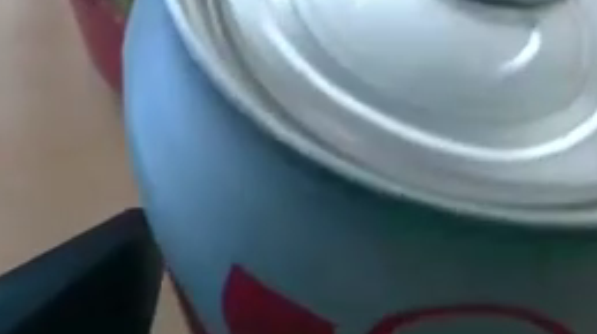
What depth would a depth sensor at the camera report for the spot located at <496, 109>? Around 5.8 cm.
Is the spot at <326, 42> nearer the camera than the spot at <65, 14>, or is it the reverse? The spot at <326, 42>.
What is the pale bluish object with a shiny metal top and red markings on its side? It is a drink can.
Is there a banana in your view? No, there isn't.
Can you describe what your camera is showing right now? A close-up of a pale bluish drink can with a silver lid and red markings, with a black object at the lower left and part of a red object behind it on a light brown surface.
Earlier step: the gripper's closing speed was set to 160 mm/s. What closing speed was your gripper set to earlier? It was set to 160 mm/s.
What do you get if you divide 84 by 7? 12
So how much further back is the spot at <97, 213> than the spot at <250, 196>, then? Around 12.0 cm.
